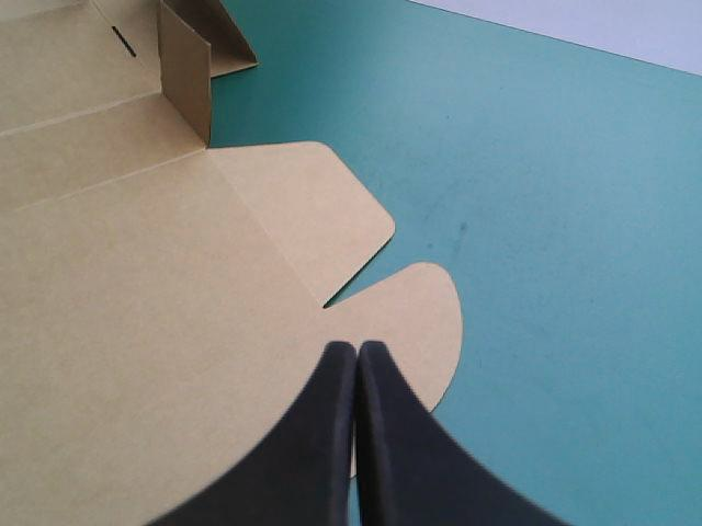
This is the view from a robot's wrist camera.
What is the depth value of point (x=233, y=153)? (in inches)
~18.5 in.
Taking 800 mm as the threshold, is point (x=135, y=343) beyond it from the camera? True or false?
False.
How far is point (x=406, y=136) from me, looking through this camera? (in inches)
~20.3 in.
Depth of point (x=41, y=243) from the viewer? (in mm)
~389 mm.
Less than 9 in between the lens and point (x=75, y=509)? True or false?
False.
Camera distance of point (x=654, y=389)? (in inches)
~14.7 in.
